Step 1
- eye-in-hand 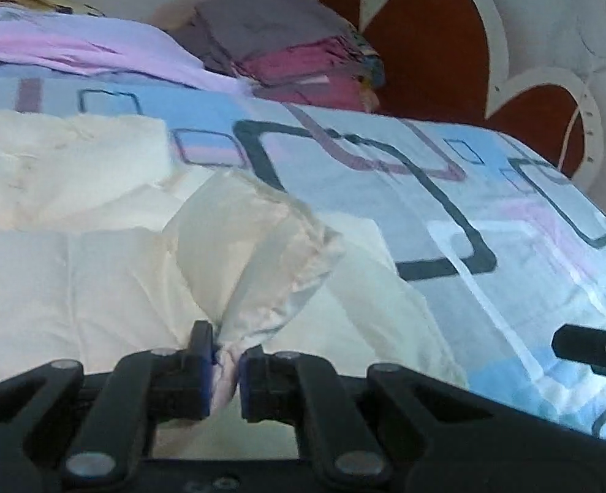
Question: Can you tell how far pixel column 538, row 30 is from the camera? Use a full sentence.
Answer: Pixel column 538, row 30 lies at roughly 116.3 cm from the camera.

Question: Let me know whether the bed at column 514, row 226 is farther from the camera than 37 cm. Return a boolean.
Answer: True

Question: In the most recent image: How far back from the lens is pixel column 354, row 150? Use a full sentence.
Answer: Pixel column 354, row 150 lies at roughly 54.9 cm from the camera.

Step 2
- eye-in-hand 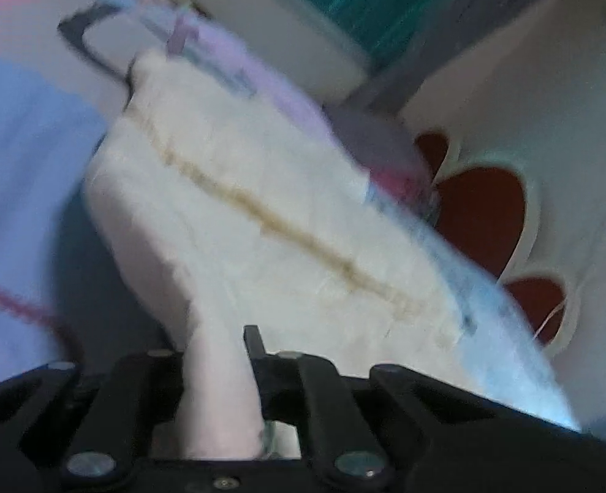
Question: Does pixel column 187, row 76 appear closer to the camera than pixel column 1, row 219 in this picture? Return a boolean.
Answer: False

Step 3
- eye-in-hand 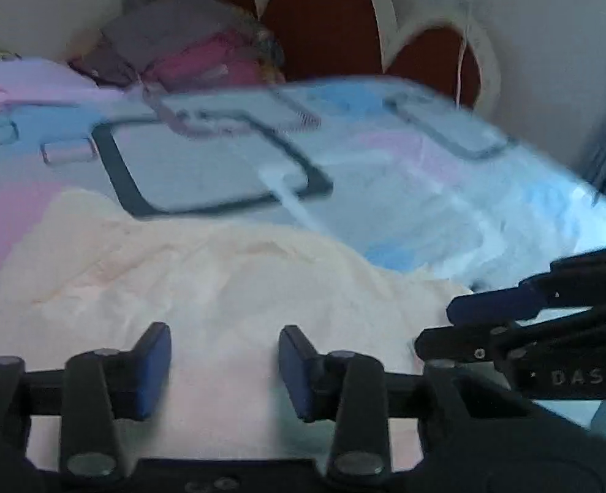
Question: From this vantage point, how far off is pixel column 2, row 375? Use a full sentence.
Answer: Measured from the camera, pixel column 2, row 375 is 7.8 cm away.

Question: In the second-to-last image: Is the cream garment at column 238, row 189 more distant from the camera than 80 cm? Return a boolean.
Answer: False

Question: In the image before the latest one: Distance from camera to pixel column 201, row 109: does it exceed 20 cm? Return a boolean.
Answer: True

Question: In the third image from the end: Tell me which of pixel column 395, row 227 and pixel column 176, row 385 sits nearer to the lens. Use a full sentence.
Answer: Between pixel column 395, row 227 and pixel column 176, row 385, the one that comes first in depth is pixel column 176, row 385.

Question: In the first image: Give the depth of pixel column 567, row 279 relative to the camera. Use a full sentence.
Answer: From where the picture was taken, pixel column 567, row 279 is about 51.4 cm away.

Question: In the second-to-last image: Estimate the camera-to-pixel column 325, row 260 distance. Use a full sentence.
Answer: Pixel column 325, row 260 sits 40.3 cm from the camera.

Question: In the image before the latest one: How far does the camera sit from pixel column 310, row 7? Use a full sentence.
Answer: The camera is separated from pixel column 310, row 7 by 193.1 cm.

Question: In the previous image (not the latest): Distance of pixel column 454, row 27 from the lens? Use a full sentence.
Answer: Measured from the camera, pixel column 454, row 27 is 202.0 cm away.

